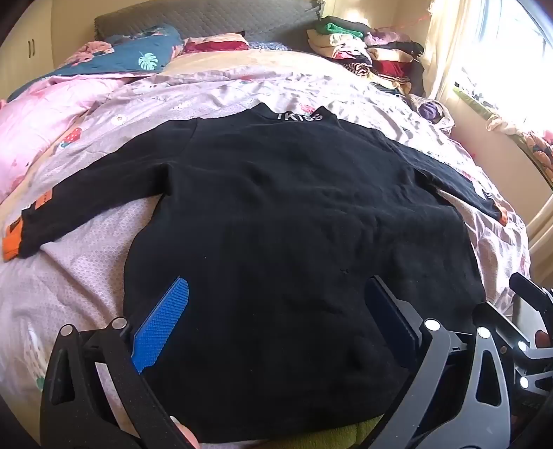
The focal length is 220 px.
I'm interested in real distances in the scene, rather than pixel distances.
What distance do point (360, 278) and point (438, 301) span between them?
0.108m

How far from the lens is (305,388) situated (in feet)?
0.421

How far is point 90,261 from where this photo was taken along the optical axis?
0.151 m

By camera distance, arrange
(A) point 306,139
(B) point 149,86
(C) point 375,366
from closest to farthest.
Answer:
(C) point 375,366
(A) point 306,139
(B) point 149,86

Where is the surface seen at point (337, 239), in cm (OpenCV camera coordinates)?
(5.8, 1.4, 20.1)

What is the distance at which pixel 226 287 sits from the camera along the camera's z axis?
164 millimetres

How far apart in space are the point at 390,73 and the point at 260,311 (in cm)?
198.8

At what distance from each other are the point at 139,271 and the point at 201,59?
123.9cm

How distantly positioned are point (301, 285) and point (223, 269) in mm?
65

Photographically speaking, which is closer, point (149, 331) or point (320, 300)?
point (149, 331)

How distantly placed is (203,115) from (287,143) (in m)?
0.191

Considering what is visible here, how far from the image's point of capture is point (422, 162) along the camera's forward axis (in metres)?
0.351

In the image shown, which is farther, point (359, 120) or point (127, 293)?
point (359, 120)

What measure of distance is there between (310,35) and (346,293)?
6.969 feet

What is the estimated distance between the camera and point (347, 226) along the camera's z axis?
0.690 ft

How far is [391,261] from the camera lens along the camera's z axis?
0.198 metres

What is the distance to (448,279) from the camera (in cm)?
19.5

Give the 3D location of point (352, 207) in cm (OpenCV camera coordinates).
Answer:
(8.5, -1.9, 23.3)

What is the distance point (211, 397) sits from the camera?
11.5cm

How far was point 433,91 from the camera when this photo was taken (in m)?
1.212

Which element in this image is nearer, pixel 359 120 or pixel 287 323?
pixel 287 323

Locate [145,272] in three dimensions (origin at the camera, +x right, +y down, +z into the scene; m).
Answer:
(-0.107, 0.040, 0.151)

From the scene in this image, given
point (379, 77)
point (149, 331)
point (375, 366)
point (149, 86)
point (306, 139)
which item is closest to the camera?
point (149, 331)
